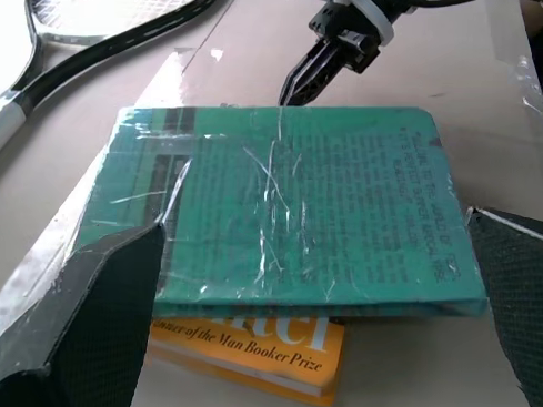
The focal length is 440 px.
Operator: Which one is less deep in the scene, the spot at [92, 148] or the spot at [347, 342]?
Robot: spot at [347, 342]
Operator: Which one is less deep in the scene, the yellow-orange paperback seen at [253, 348] or the spot at [112, 143]?
Robot: yellow-orange paperback seen at [253, 348]
Operator: Which one is less deep in the scene, the spot at [304, 368] or the spot at [386, 162]?
Robot: spot at [304, 368]
Operator: Which one is less deep in the scene, the spot at [234, 379] or the spot at [136, 53]?
Robot: spot at [234, 379]
Operator: How far is the spot at [112, 143] away from the yellow-orange paperback seen at [253, 348] in inches? Number only.
Robot: 7.0
